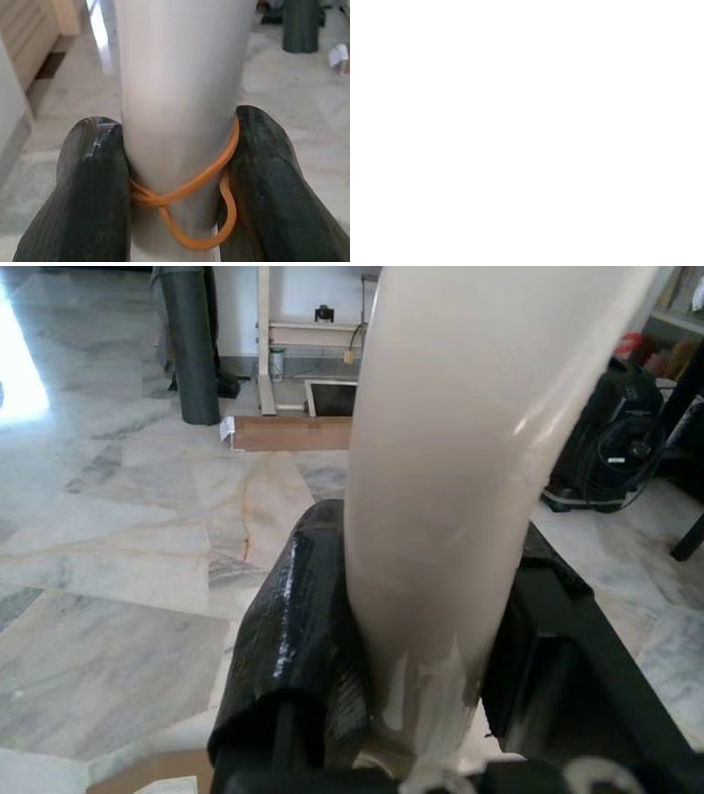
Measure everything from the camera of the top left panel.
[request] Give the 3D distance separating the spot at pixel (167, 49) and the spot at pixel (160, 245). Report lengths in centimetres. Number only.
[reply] 4.6
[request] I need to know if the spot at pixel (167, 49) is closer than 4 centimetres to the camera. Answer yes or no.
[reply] no
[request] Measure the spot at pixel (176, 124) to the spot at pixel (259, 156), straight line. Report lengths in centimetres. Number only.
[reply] 1.6
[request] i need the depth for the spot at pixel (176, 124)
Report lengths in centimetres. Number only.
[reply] 7.1
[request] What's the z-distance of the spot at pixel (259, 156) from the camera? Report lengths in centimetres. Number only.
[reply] 7.6
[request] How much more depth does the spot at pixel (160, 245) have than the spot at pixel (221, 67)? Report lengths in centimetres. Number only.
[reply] 2.6
